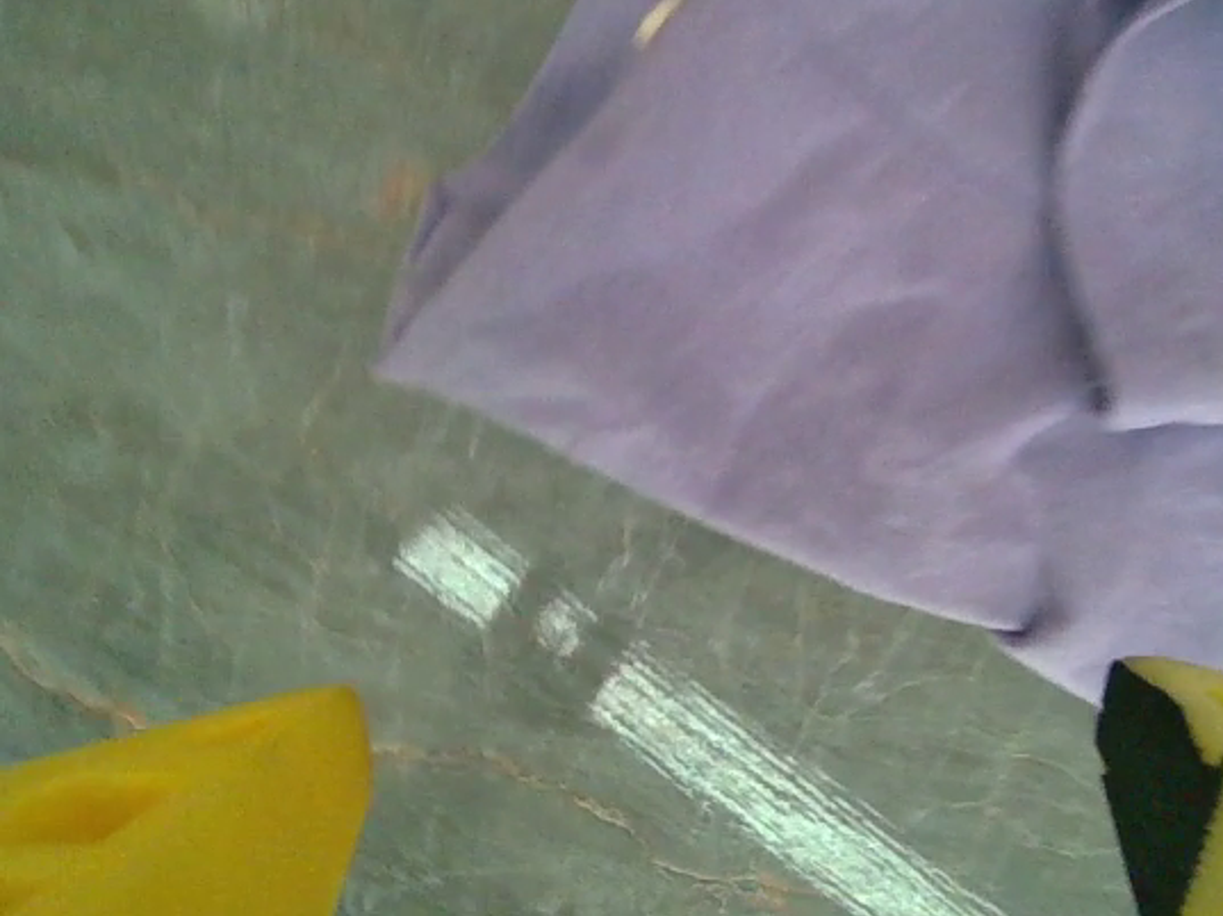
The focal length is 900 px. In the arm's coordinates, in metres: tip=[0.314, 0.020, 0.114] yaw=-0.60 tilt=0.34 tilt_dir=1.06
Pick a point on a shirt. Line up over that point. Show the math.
Shirt: pixel (912, 238)
Going straight down, the gripper lands at: (748, 493)
Error right in the image: about 0.033 m
Error up in the image: about 0.052 m
Image right, in the arm's axes = (cos(yaw), sin(yaw)) = (cos(-0.60), sin(-0.60)) = (0.825, -0.565)
Image up, in the arm's axes = (-sin(yaw), cos(yaw)) = (0.565, 0.825)
Move = error right * image right + error up * image up = 0.033 * (0.825, -0.565) + 0.052 * (0.565, 0.825) = (0.057, 0.024) m
Target = tip + move = (0.314, 0.020) + (0.057, 0.024) = (0.371, 0.044) m
Distance to move = sqrt(0.057^2 + 0.024^2) = 0.062 m
Lined up already (within 0.02 m)? 0.062 >= 0.02, so no
